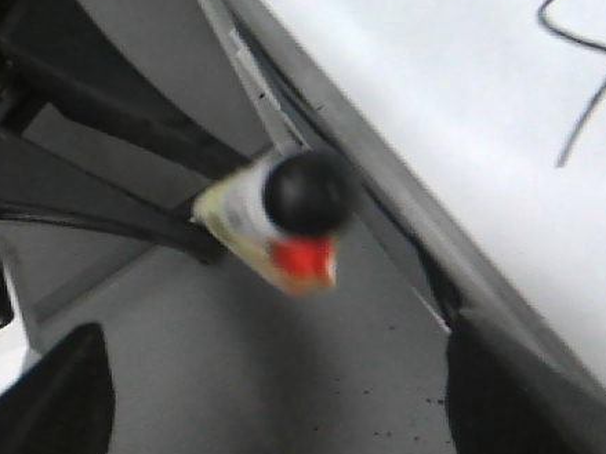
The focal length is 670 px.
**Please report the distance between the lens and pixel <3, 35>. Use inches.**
6.1in or so.

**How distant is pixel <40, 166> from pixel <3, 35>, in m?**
About 0.033m, straight-line.

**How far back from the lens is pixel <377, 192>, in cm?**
Its depth is about 32.9cm.

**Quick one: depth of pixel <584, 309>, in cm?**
Close to 24.7cm.

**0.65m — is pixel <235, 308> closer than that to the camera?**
nope

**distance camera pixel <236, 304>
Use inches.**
It's 53.1in away.

